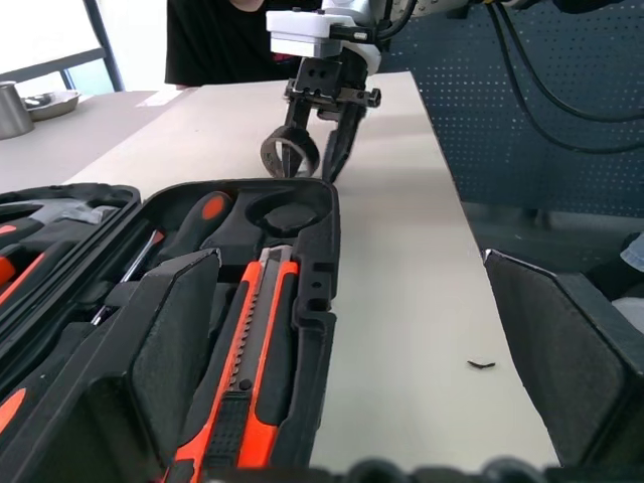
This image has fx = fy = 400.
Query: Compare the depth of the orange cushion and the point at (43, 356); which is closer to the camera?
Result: Not in view.
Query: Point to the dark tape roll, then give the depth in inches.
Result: (310, 153), 11.9 in
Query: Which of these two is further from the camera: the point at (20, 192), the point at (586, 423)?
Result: point at (20, 192)
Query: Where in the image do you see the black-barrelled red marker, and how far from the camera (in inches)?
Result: No black-barrelled red marker in view.
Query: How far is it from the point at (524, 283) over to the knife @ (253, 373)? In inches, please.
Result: 4.5
